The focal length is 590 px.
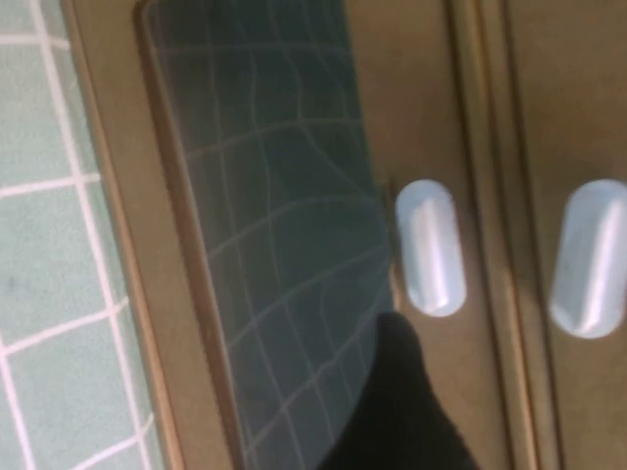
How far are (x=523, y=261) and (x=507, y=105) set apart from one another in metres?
0.041

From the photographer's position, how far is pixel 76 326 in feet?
0.697

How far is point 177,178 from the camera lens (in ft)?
0.690

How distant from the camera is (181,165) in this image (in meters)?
0.208

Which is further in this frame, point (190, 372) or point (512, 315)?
point (190, 372)

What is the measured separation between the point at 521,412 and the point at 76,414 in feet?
0.484

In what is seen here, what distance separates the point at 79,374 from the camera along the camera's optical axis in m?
0.212

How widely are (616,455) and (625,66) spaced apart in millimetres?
100

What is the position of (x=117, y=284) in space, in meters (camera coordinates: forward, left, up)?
(0.228, 0.072, -0.016)

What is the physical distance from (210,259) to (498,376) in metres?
0.104

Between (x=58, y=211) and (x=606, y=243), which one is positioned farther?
(x=58, y=211)

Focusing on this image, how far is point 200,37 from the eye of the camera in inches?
7.79

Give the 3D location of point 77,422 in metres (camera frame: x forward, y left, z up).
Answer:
(0.210, 0.080, -0.064)

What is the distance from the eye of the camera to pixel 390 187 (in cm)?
17.1

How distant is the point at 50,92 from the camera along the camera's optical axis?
211 millimetres

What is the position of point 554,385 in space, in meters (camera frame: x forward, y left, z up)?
(0.161, -0.067, -0.039)

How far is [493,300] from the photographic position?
0.163m

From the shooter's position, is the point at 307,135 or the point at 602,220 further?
the point at 307,135

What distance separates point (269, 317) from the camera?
20.7 centimetres

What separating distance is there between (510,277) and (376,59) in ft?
0.232

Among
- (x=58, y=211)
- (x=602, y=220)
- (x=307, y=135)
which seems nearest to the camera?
(x=602, y=220)

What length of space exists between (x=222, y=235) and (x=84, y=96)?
0.074 metres

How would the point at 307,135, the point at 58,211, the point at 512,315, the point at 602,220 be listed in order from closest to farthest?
the point at 602,220 → the point at 512,315 → the point at 307,135 → the point at 58,211
